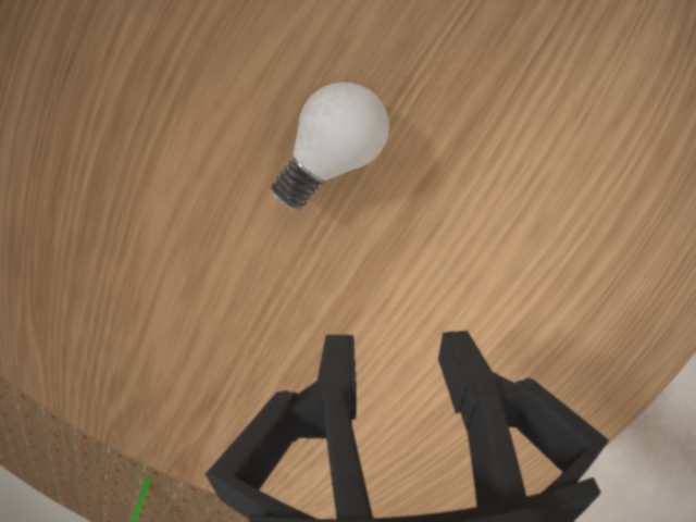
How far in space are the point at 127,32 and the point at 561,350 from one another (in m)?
0.480

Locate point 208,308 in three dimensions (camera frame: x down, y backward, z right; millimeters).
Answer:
(40, -281, -117)

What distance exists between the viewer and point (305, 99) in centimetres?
21.5

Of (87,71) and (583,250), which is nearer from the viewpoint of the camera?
(87,71)

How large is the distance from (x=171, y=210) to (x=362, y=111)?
0.161 metres

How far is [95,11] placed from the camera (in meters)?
0.171

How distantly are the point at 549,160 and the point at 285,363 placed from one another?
28.0 centimetres

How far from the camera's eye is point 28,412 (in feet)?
5.188

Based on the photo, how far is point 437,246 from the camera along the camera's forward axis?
26.3 centimetres

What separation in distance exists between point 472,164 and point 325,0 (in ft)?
0.498

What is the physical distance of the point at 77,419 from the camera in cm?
35.5

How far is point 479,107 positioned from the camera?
219mm

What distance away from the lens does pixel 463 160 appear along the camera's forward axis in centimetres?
23.5

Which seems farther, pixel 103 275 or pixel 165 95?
pixel 103 275

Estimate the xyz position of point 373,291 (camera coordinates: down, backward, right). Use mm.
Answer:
(24, -278, 20)

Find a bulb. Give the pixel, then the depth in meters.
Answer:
[332,140], 0.179 meters

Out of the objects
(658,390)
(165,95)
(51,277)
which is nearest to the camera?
(165,95)

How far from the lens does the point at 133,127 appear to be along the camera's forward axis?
8.45 inches
